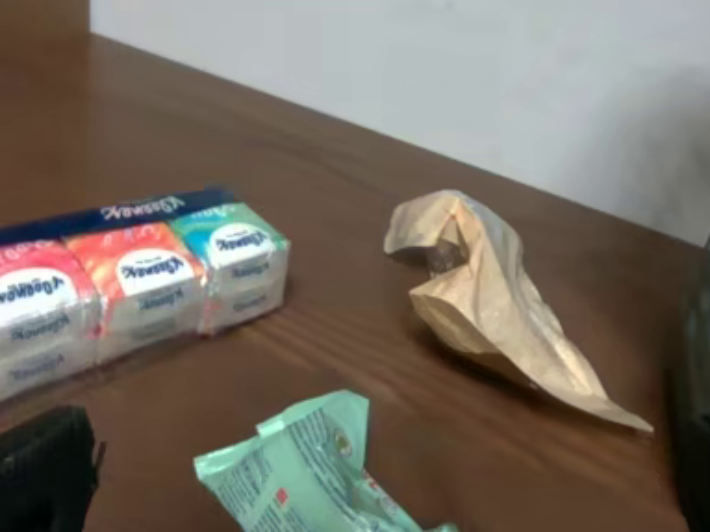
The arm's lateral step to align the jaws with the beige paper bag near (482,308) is 6 centimeters right.
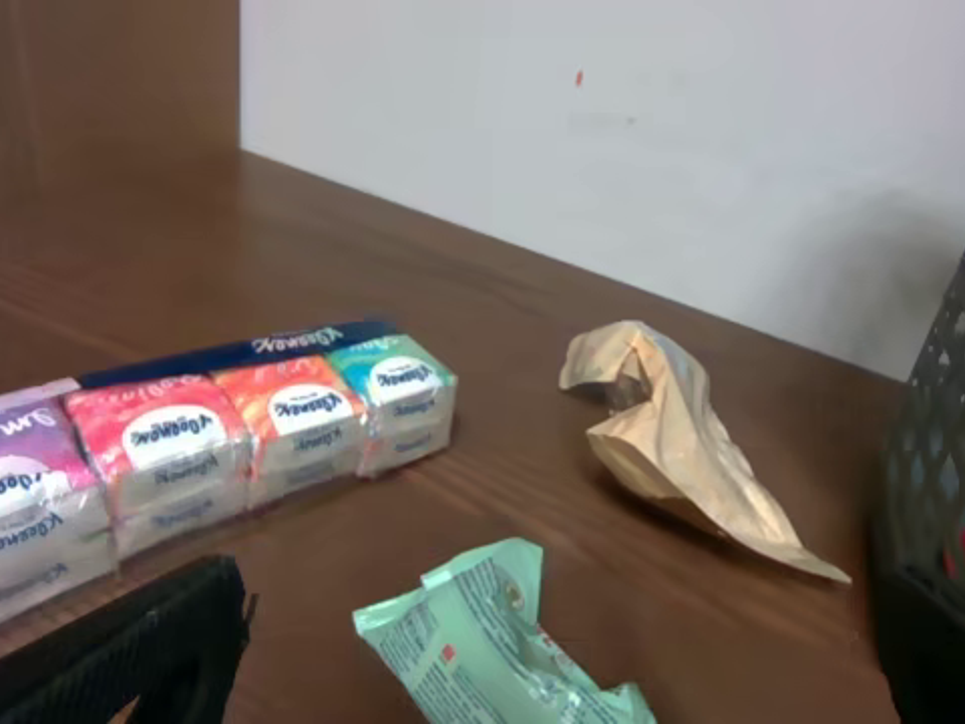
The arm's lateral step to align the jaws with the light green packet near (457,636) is 4 centimeters left.
